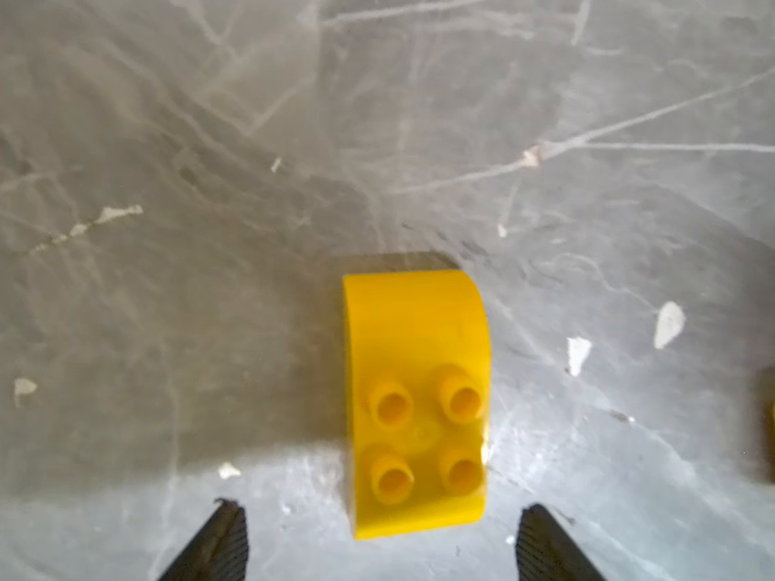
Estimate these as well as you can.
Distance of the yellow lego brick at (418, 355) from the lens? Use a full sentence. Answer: The distance between the lens and the yellow lego brick at (418, 355) is 10.1 centimeters.
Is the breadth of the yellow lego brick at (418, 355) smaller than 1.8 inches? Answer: Yes
